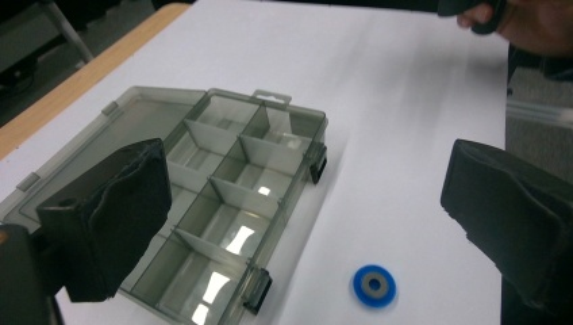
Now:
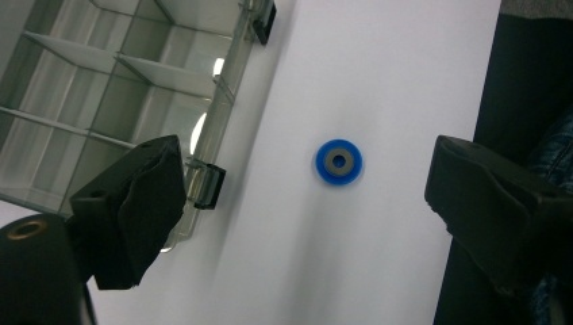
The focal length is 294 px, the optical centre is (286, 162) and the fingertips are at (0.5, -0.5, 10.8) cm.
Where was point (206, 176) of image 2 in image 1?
[258, 279]
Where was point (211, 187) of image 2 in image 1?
[260, 290]
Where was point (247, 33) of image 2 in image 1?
[304, 174]
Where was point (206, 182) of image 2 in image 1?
[257, 284]
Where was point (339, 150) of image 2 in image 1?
[375, 275]
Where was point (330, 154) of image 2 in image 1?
[366, 277]
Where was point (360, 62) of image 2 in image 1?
[391, 204]
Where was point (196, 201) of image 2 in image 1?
[246, 300]
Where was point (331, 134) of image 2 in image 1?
[368, 260]
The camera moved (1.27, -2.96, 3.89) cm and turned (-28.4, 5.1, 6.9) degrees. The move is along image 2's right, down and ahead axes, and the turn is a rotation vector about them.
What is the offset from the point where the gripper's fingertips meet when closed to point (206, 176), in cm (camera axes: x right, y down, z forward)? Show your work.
Match in image 1: (258, 279)
Lens distortion: small
Corrected for the turn = (258, 279) rotated by (28.4, -5.1, -6.9) degrees = (239, 132)
Disparity in y = 132 − 176 = -44 px
Pixels from centre = 132 − 162 = -30 px
Depth = (focal length × move down − pixels from centre × move ahead) ÷ disparity = (294 × (-2.96) − (-30) × 3.89) ÷ (-44) = (-870.24 − (-116.7)) ÷ (-44) = -753.54 ÷ (-44) = 17.1 cm
Right of the camera = (x − centre x) × depth ÷ focal length = (206 − 286) × 17.1 ÷ 294 = -4.7 cm
Down from the camera = (y − centre y) × depth ÷ focal length = (176 − 162) × 17.1 ÷ 294 = 0.8 cm
Offset = (right, down, depth) − fingertips = (-4.7, 0.8, 17.1) − (0.5, -0.5, 10.8) = (-5.2, 1.3, 6.3) cm
Would closing now pinch that exact spot? no
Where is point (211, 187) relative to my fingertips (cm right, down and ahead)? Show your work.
Match in image 1: (260, 290)
Lens distortion: small
Corrected for the turn = (260, 290) rotated by (28.4, -5.1, -6.9) degrees = (242, 141)
Disparity in y = 141 − 187 = -46 px
Pixels from centre = 141 − 162 = -21 px
Depth = (focal length × move down − pixels from centre × move ahead) ÷ disparity = (294 × (-2.96) − (-21) × 3.89) ÷ (-46) = (-870.24 − (-81.69)) ÷ (-46) = -788.55 ÷ (-46) = 17.1 cm
Right of the camera = (x − centre x) × depth ÷ focal length = (211 − 286) × 17.1 ÷ 294 = -4.4 cm
Down from the camera = (y − centre y) × depth ÷ focal length = (187 − 162) × 17.1 ÷ 294 = 1.5 cm
Offset = (right, down, depth) − fingertips = (-4.4, 1.5, 17.1) − (0.5, -0.5, 10.8) = (-4.9, 2.0, 6.3) cm
Would closing now pinch that exact spot? no
